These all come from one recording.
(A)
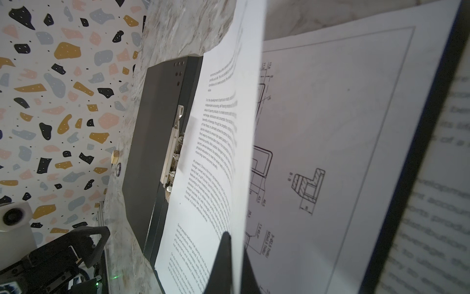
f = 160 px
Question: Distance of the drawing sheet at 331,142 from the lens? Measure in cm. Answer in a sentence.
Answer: The depth is 10.2 cm.

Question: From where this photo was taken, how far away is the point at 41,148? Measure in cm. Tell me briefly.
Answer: Maybe 50.9 cm.

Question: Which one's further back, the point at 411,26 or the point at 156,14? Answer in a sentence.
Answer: The point at 156,14 lies farther out.

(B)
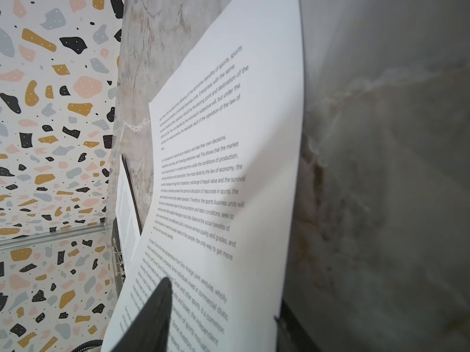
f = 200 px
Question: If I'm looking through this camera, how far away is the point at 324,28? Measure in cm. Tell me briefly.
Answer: 7.7 cm or so.

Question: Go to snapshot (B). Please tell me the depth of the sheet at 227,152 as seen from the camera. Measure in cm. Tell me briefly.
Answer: 12.1 cm or so.

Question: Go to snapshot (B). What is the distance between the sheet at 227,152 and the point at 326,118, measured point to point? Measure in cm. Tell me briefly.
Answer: Roughly 5.8 cm.

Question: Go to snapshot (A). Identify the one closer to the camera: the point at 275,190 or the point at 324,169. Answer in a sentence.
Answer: It's the point at 324,169.

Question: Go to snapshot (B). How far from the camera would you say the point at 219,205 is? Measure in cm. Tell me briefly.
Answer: Somewhere near 12.7 cm.

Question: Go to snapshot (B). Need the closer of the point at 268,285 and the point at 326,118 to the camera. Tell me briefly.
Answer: The point at 326,118, I think.

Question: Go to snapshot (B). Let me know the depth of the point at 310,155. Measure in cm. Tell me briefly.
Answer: 8.5 cm, roughly.

